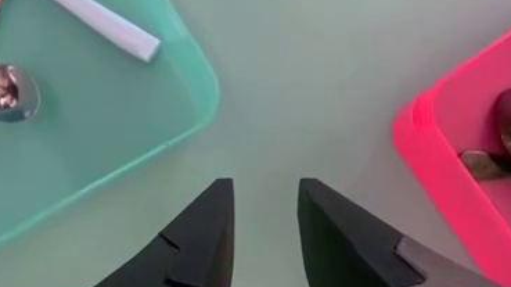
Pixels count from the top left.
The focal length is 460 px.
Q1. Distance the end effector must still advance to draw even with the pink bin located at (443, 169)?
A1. about 0.101 metres

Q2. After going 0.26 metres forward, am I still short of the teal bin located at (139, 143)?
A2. no

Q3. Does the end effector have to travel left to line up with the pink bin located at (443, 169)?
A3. no

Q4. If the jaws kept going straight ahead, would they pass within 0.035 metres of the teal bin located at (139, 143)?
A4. no

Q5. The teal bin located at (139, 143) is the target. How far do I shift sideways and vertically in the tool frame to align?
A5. left: 0.063 metres, down: 0.042 metres

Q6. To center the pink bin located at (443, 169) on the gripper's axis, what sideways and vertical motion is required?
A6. right: 0.091 metres, down: 0.040 metres

